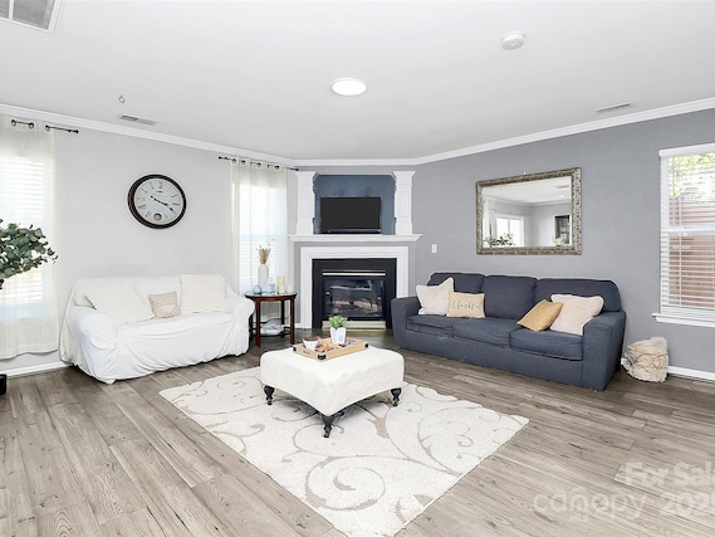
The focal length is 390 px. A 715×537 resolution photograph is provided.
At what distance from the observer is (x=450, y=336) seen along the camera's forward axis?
4231mm

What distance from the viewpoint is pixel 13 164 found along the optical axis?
359 cm

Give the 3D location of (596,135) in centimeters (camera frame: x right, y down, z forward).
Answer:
(250, -140, 413)

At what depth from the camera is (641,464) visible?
85.6 inches

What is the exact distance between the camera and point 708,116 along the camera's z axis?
11.6 ft

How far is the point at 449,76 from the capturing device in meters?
2.99

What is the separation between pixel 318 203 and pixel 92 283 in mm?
3013

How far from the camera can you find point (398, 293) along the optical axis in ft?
18.8

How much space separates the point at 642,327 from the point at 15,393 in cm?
572

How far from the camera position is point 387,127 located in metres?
4.24

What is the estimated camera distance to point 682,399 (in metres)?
3.13

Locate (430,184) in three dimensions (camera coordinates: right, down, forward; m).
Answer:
(1.03, -1.19, 5.54)

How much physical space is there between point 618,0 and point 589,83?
1.11 meters

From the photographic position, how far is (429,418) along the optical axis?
9.00ft

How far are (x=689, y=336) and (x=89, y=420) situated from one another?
505cm

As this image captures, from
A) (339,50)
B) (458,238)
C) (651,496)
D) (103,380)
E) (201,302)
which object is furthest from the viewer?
(458,238)

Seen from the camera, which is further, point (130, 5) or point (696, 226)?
point (696, 226)

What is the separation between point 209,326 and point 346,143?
106 inches

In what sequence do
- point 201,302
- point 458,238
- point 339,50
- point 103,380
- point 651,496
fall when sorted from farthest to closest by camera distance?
point 458,238 → point 201,302 → point 103,380 → point 339,50 → point 651,496

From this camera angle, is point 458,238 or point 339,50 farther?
point 458,238

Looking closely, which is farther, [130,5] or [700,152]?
[700,152]

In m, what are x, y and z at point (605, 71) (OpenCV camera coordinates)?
(1.83, -1.46, 2.91)

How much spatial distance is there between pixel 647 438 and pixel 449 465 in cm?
136
